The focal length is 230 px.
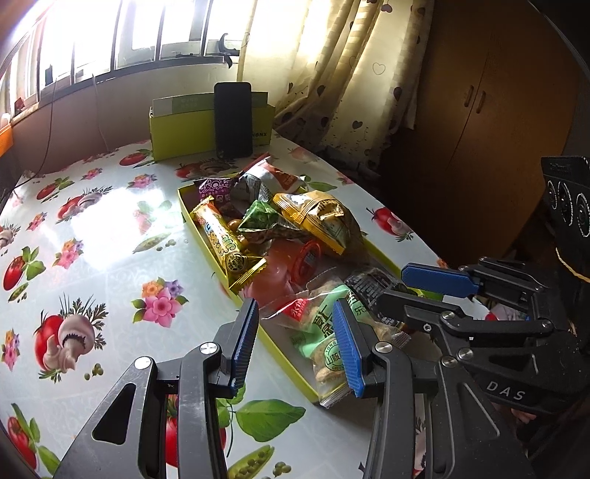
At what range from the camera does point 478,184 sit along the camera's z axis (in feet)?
2.054

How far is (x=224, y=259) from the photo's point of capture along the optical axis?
0.178 metres

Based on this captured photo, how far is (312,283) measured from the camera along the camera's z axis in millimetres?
189

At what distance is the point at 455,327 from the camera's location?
0.083 m

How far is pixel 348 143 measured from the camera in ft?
2.814

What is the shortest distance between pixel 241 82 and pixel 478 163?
0.841m

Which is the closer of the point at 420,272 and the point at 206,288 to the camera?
the point at 420,272

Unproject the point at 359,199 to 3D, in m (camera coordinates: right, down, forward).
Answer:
(0.116, -0.083, 0.378)

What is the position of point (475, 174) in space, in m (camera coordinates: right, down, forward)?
(0.697, -0.279, 0.627)

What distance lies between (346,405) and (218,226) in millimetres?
197

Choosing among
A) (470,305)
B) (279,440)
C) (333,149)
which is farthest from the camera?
(333,149)

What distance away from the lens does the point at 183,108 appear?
33.3cm

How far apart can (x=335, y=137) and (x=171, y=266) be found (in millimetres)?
828

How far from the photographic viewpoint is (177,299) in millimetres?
193

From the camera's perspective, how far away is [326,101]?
0.671 metres

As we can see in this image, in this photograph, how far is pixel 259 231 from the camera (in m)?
0.193

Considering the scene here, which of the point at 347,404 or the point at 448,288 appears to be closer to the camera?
the point at 448,288

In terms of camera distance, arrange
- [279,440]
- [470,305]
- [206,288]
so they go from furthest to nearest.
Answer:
1. [470,305]
2. [206,288]
3. [279,440]

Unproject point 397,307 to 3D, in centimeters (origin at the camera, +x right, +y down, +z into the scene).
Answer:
(6.2, 3.6, 12.3)

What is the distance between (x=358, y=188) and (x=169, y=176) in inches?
13.45

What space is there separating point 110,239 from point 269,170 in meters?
0.226

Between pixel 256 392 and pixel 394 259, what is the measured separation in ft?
0.772
